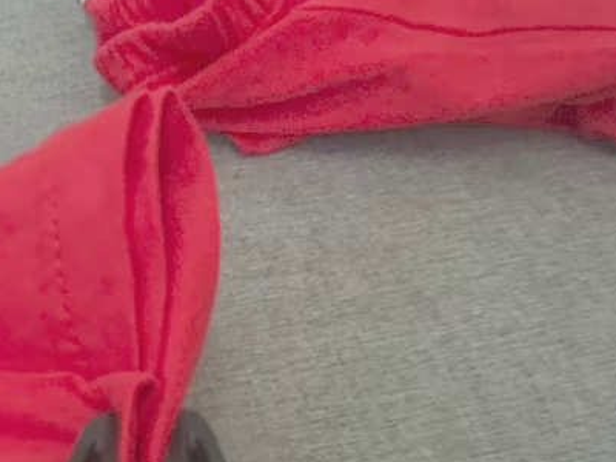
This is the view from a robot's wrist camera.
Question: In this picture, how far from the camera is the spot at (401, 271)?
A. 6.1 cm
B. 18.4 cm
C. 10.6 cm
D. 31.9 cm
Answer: B

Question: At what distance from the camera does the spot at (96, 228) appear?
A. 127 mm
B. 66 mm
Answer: A

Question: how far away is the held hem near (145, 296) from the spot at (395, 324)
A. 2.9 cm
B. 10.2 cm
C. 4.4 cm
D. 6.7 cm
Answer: D

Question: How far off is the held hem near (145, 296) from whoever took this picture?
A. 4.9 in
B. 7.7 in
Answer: A

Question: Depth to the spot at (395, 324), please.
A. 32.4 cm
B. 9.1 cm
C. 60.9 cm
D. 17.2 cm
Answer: D

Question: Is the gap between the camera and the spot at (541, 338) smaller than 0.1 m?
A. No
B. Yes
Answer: A

